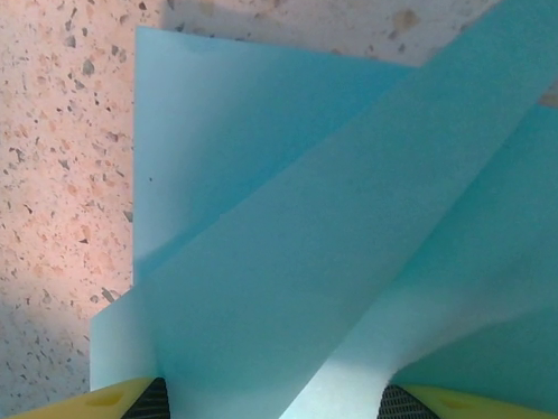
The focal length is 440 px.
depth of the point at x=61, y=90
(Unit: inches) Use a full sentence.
Relative to the camera, the point at x=61, y=90 sits at a depth of 4.2 in.

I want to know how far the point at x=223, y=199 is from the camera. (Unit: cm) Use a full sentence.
The point at x=223, y=199 lies at roughly 9.2 cm from the camera.

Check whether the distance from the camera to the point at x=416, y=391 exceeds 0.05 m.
Yes

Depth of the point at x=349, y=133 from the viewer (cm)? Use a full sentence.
The depth of the point at x=349, y=133 is 7.6 cm.

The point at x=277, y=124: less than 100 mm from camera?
Yes

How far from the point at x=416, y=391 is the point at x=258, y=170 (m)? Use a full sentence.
The actual distance between the point at x=258, y=170 and the point at x=416, y=391 is close to 0.051 m.

